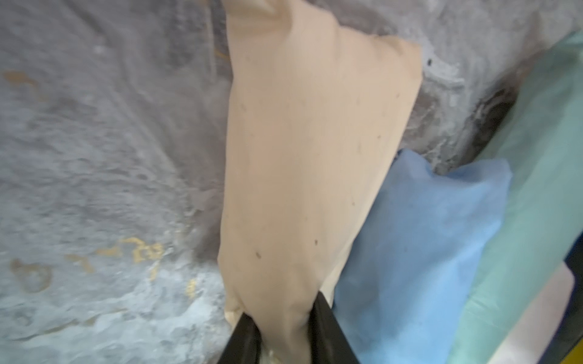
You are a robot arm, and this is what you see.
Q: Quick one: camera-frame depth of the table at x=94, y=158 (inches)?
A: 3.2 inches
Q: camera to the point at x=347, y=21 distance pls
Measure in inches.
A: 3.6 inches
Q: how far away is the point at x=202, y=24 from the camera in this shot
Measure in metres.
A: 0.078 metres
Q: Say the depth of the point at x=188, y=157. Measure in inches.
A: 3.5 inches
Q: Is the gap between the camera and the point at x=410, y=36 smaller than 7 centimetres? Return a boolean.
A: False
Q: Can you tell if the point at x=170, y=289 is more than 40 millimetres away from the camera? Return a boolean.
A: True
